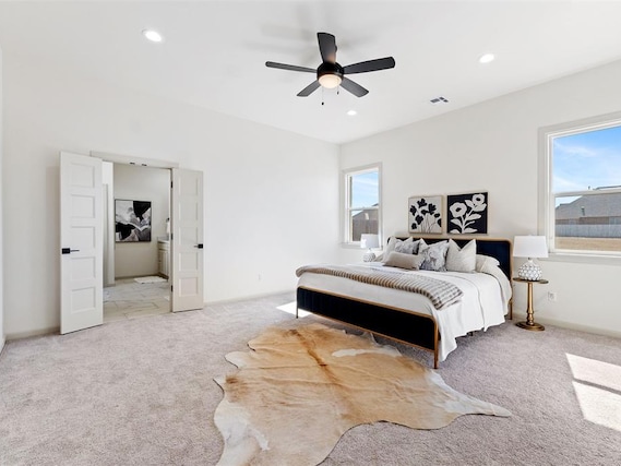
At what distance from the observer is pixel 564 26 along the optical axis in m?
2.68

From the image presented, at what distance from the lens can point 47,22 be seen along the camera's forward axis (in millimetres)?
2928

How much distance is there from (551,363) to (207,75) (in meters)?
4.82

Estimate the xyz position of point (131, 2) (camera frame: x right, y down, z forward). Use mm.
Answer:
(-1493, -1933, 2605)

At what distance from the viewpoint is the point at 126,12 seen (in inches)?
107

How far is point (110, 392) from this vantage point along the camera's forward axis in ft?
7.72

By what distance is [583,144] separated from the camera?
354 centimetres

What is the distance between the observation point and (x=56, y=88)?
3774 millimetres

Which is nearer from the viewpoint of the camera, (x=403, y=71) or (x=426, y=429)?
(x=426, y=429)

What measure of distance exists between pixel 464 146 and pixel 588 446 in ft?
13.1

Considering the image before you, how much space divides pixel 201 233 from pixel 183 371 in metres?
2.46

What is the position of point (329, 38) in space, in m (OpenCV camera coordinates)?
(0.16, -1.65, 2.55)

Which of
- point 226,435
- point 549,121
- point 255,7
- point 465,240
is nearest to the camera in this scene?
point 226,435

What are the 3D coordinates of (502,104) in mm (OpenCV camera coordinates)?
(2732, -1828, 4134)

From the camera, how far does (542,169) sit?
3.77m

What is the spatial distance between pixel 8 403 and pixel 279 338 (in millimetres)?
2108

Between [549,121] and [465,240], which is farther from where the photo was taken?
[465,240]

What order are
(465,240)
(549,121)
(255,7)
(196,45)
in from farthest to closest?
(465,240) > (549,121) > (196,45) > (255,7)

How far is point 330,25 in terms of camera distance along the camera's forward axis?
2.77m

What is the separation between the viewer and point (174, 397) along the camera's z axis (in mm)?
2258

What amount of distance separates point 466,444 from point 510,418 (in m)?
0.46

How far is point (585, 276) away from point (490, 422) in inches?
108

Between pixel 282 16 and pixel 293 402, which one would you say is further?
pixel 282 16
